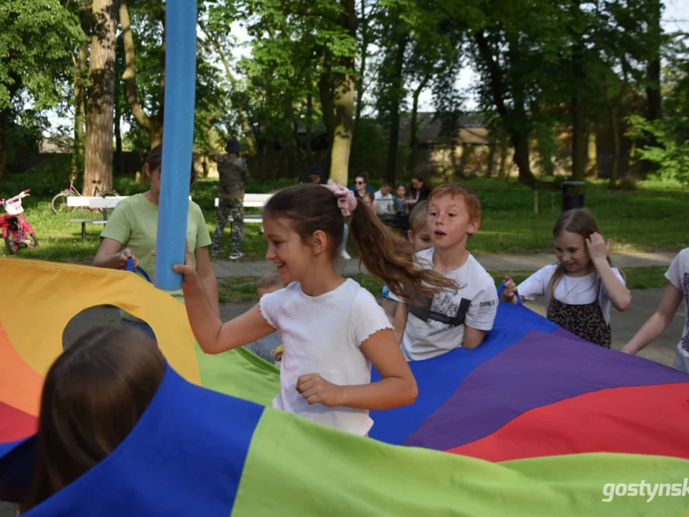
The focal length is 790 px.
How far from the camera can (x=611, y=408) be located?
11.4 feet

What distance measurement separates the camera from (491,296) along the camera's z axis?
419 cm

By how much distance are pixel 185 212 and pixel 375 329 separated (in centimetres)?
73

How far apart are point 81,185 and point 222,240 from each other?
1548 cm

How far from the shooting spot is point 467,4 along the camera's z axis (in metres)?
20.7

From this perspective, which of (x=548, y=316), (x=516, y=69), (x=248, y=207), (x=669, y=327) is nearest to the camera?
(x=548, y=316)

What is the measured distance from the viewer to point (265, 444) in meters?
2.05

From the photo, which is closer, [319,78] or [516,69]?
[319,78]

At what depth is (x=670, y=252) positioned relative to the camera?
14861 millimetres

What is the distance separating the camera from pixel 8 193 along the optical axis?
27.2m

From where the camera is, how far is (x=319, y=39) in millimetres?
20033

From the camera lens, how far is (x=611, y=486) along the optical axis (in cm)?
261

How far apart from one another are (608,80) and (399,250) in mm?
32894

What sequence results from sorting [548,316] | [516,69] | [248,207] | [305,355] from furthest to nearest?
[516,69], [248,207], [548,316], [305,355]

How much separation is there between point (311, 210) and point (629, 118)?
42566 millimetres

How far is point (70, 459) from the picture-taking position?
1752mm

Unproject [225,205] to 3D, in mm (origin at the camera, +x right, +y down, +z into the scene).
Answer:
(-2054, -913, 13740)

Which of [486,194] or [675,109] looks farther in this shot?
[675,109]

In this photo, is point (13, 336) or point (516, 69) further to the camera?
point (516, 69)

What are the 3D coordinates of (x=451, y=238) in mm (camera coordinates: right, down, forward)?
(557, -107, 4126)

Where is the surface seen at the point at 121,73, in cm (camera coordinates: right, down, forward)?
(-903, -749, 3229)

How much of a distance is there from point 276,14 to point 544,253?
924cm

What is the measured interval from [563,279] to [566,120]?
33.1 m
